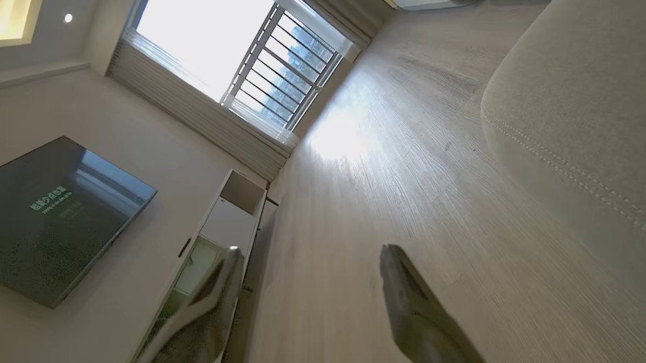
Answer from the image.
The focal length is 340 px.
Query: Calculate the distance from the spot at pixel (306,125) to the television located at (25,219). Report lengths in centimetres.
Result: Best guess: 262.4cm.
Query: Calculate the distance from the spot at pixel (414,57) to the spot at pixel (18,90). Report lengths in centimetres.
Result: Best guess: 284.4cm.
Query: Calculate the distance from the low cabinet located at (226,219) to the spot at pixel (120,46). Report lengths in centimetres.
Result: Best guess: 235.1cm.
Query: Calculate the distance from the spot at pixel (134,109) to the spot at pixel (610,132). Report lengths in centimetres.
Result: Best guess: 366.9cm.
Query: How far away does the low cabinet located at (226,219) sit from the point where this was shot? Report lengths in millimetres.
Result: About 2156mm.
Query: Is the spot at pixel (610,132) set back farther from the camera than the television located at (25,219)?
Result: no
